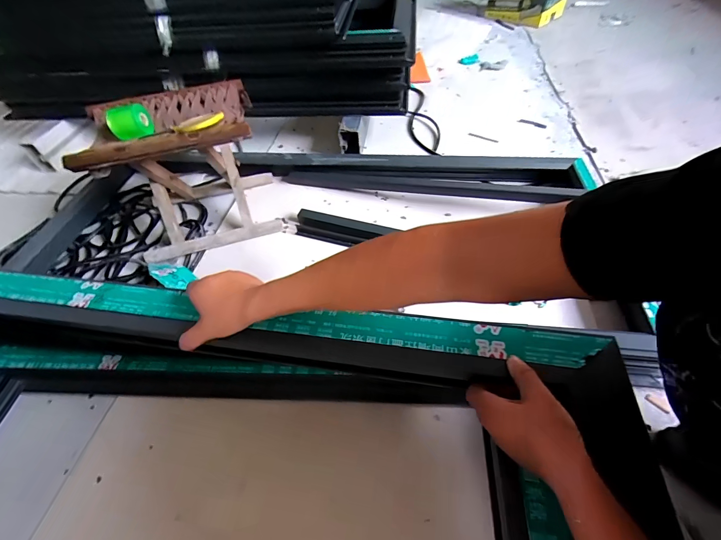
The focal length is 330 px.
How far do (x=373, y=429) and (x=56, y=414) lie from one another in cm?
56.0

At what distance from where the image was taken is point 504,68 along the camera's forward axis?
1362 millimetres

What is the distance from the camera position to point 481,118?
1113 millimetres

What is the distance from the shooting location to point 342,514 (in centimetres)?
53.7

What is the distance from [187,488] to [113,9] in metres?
1.141

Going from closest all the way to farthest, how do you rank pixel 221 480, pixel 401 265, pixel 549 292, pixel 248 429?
pixel 549 292
pixel 401 265
pixel 221 480
pixel 248 429

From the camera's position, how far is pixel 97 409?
0.571 metres

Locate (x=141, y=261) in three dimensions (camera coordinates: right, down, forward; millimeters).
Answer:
(-502, -18, 757)

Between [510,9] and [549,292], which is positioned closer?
[549,292]

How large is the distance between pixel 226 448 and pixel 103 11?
44.41 inches

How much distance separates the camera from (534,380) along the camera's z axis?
0.330m

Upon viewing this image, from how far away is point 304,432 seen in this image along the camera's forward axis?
60.4 cm

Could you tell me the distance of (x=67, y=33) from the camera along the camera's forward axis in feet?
3.043

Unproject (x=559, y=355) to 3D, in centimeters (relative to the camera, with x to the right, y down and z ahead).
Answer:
(22.5, 9.6, 37.2)

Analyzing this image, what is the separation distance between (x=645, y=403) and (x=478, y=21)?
1991mm

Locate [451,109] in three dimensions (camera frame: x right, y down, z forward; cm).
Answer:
(32.8, -58.0, 119.0)

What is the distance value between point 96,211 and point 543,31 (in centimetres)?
190.9

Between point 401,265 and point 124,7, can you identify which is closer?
point 401,265

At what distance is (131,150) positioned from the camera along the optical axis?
0.573 metres

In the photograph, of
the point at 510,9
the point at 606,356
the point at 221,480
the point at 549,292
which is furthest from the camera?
the point at 510,9

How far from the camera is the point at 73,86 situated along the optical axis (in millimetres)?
1043

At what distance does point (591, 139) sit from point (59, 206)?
154.6 cm

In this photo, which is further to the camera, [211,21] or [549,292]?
[211,21]
